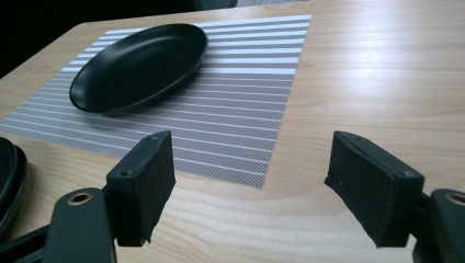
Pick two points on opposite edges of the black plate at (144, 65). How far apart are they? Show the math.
Physical size ~ 20.2 cm
Edge pixels: (73, 102), (205, 36)
Size in the image = sqrt((205 - 73)**2 + (102 - 36)**2) = 148 px
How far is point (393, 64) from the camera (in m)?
0.254
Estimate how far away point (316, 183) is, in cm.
19.0
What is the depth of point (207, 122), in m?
0.266
